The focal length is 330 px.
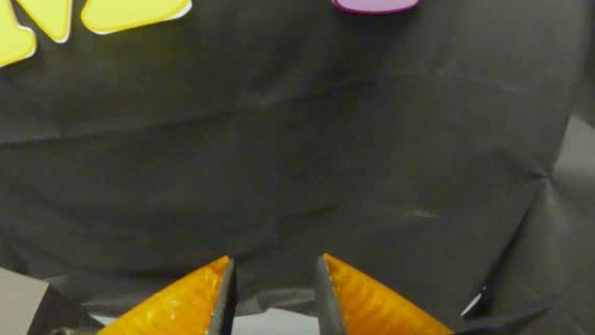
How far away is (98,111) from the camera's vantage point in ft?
1.443

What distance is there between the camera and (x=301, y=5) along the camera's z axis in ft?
1.246

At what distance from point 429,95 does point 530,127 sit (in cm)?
20.0

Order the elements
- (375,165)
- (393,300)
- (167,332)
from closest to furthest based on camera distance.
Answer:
(167,332) < (393,300) < (375,165)

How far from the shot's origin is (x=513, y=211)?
56.3 centimetres

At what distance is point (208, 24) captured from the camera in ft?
1.216

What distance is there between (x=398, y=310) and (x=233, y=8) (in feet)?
1.313

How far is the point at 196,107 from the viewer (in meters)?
0.467

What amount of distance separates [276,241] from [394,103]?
45.4cm

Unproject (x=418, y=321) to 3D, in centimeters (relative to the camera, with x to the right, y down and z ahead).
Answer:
(4.0, 5.9, 9.3)

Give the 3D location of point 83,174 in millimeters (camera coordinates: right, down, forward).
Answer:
(-403, 27, 536)

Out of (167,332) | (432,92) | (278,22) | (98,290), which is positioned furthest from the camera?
(98,290)

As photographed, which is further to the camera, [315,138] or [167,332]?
[315,138]

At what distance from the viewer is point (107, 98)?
426 mm

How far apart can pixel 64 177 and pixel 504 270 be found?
0.962 m

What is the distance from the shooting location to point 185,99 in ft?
1.490

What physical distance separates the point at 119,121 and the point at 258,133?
22.6 centimetres

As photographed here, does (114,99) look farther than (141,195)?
No

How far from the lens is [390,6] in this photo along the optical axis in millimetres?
403

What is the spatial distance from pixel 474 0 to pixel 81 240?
100.9 centimetres

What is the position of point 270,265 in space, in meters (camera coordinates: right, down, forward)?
(-0.071, 0.304, 0.864)

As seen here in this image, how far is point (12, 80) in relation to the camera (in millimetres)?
367

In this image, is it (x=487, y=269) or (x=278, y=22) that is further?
(x=487, y=269)
